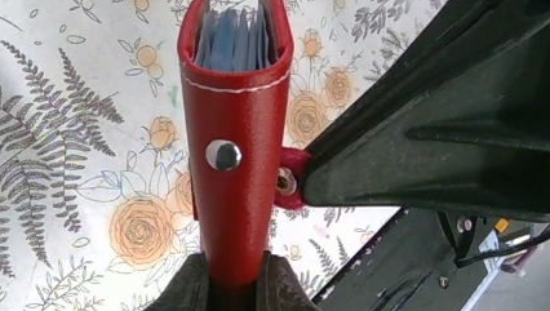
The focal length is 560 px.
If you measured from the camera, how much farther would the spot at (5, 118) be than the spot at (293, 293)?
~0.153 meters

How far would I have to move to get from the spot at (411, 129) to the spot at (355, 134) in a straight line?
~0.016 meters

Give the depth of the spot at (301, 109) relative to the camera.
~0.393 meters

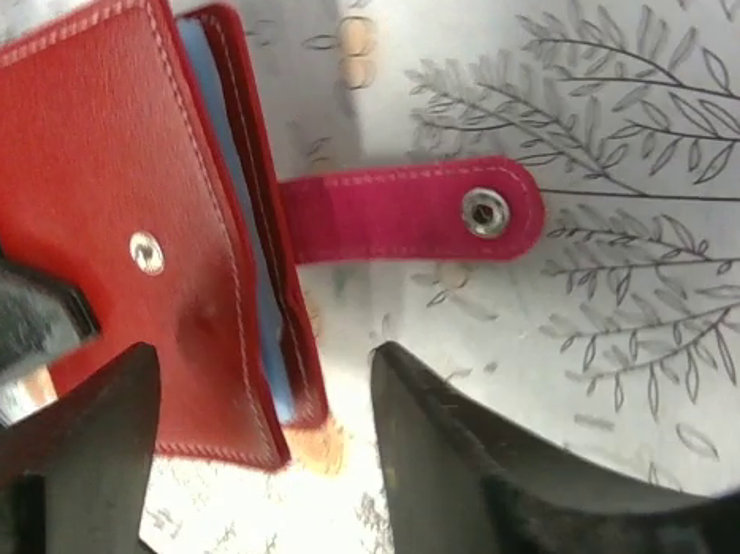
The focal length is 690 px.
If you measured from the camera, how much farther would the spot at (246, 518) be than the spot at (520, 265)?
~0.106 meters

How far would I have to move to get from the spot at (411, 478) to the spot at (246, 518) in a straight line?
~0.168 meters

Give the depth of the spot at (41, 53) relative to the camera.
~0.134 meters

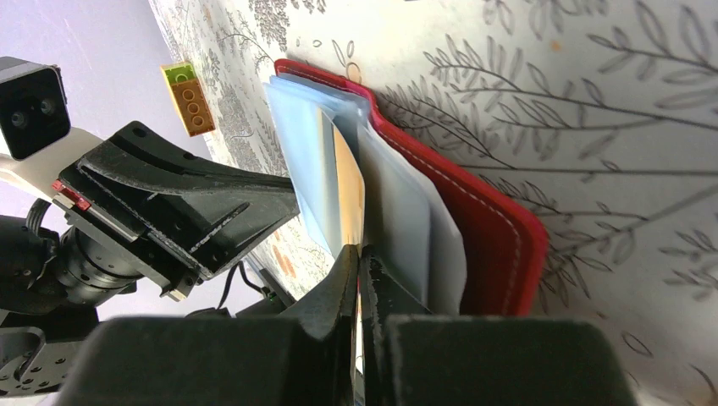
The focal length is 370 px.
If you measured from the camera, how much farther would the spot at (95, 83) be than the spot at (87, 174)?
~0.399 meters

How far would I have to move to get from the spot at (664, 243) to the spot at (428, 227) in a straight line?
~0.055 meters

Give the depth of the spot at (428, 227) relative to the camera.
~0.109 meters

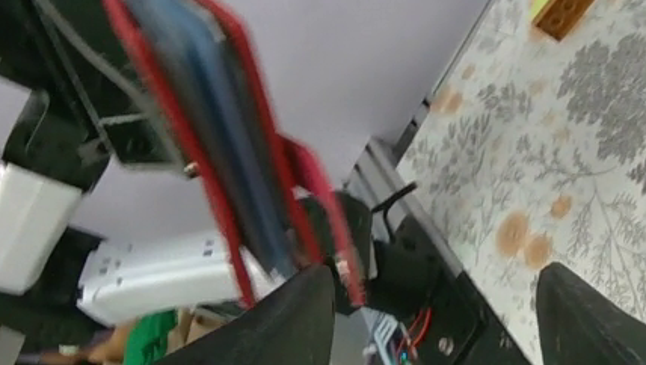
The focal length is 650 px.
If you measured from the camera, how much farther would the spot at (270, 27) be than the spot at (474, 189)?
~0.188 meters

How far would I have to move to get from the spot at (427, 134) to the spot at (536, 73) in a straight line?
~0.178 meters

Give the depth of the spot at (8, 53) relative to the camera.
~0.395 meters

